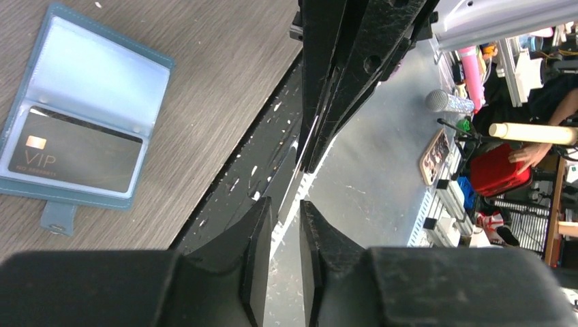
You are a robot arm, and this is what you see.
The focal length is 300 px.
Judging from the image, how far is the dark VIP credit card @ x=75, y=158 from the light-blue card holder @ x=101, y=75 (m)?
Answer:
0.075 m.
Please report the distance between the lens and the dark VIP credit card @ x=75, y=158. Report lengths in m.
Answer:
0.248 m.
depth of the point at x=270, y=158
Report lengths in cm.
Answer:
40.0 cm.
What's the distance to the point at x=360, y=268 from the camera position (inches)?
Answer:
1.4 in.
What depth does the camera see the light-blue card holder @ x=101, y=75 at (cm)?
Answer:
25.6 cm.
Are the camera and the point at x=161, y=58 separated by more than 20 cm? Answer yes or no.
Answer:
Yes.
